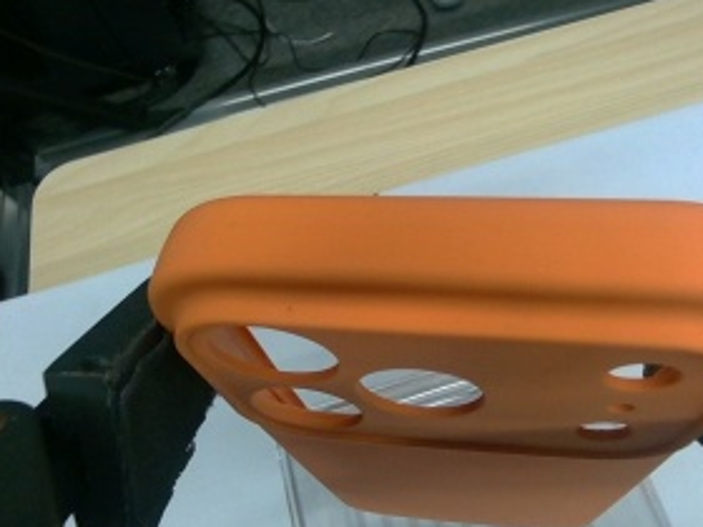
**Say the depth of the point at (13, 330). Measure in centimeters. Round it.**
I'd estimate 29 centimeters.

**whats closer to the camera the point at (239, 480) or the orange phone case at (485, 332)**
The orange phone case at (485, 332), I think.

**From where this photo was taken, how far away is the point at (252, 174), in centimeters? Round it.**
Approximately 33 centimeters.

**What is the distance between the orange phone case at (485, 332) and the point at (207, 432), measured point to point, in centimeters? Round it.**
Just about 22 centimeters.

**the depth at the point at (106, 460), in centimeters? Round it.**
Its depth is about 7 centimeters.

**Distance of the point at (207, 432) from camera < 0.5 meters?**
Yes

